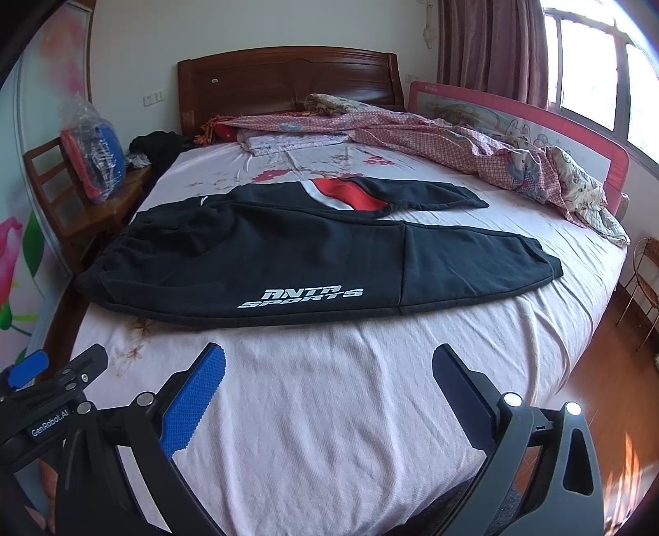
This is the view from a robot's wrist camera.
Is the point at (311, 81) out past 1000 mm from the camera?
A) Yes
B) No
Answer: A
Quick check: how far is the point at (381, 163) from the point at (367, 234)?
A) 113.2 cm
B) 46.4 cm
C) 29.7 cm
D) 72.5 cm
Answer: B
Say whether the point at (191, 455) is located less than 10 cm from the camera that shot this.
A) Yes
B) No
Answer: B
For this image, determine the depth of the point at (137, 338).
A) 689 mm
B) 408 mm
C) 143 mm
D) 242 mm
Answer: D
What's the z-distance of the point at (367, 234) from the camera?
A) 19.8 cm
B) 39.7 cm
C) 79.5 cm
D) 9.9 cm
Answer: B
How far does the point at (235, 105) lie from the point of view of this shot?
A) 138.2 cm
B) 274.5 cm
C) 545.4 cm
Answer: A
